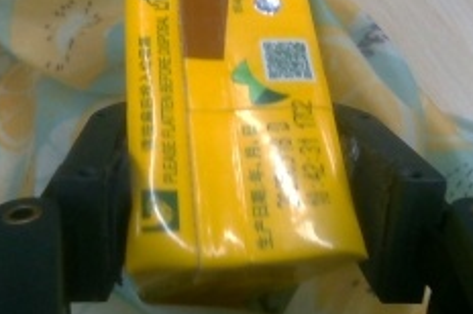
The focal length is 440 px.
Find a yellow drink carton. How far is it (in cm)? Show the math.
Position in the image: (243, 217)
Opposite edges: (129, 136), (337, 136)
Span in pixels = 337 - 129 = 208 px
Physical span ≈ 4.0 cm
Depth = focal length * physical span / span in pixels = 440 * 4.0 / 208 = 8.5 cm
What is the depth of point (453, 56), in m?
0.23
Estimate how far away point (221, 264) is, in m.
0.07
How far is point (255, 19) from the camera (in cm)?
9.5
